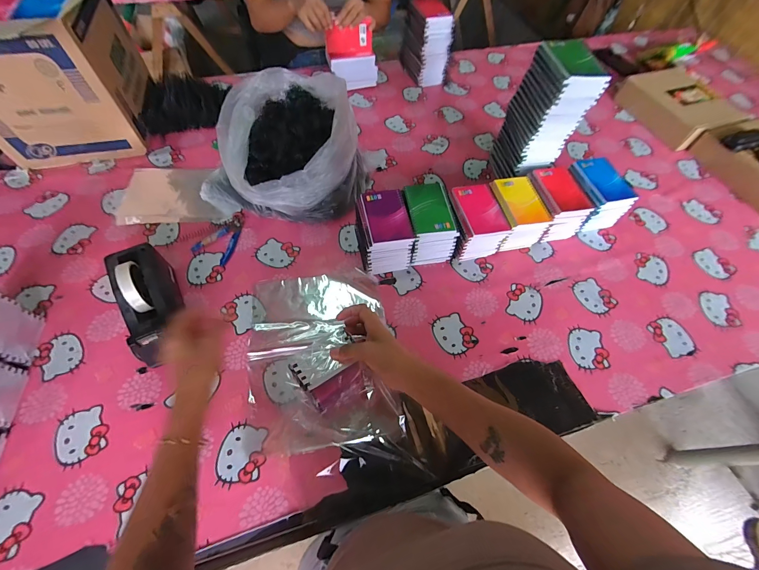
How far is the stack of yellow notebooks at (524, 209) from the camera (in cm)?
70.9
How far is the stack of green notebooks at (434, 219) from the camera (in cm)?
68.8
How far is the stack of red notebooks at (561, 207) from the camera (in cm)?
73.6
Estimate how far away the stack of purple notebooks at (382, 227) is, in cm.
66.3
